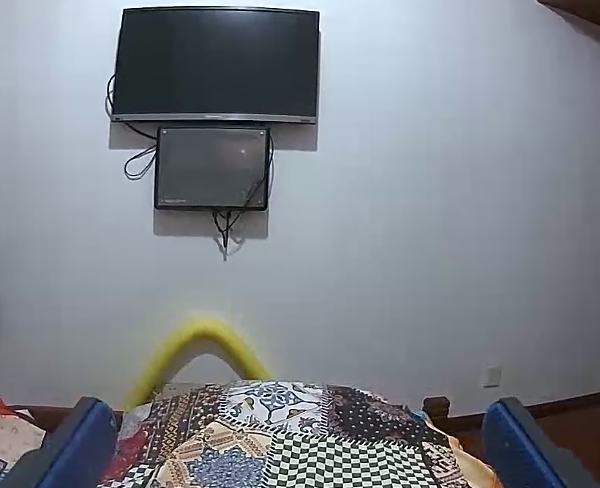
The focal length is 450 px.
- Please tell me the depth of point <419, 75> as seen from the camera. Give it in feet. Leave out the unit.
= 5.5
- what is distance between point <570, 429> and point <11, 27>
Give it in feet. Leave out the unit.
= 10.2
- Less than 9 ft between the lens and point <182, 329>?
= yes
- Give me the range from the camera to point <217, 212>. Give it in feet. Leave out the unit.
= 5.3
